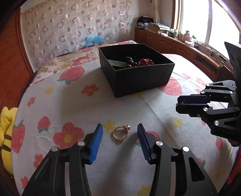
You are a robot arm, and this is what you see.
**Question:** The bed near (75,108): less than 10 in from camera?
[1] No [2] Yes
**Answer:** 2

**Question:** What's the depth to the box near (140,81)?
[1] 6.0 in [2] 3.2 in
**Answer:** 1

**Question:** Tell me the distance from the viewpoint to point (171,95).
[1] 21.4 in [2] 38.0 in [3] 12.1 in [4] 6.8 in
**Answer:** 4

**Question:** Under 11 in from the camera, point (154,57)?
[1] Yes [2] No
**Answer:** 1

